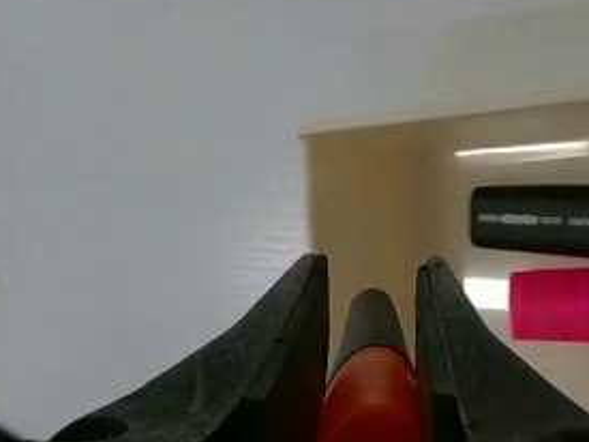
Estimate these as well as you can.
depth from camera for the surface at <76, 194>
46 centimetres

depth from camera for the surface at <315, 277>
14 centimetres

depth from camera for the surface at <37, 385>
48 centimetres

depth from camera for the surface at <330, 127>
29 centimetres

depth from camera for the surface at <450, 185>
34 centimetres

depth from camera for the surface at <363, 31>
36 centimetres

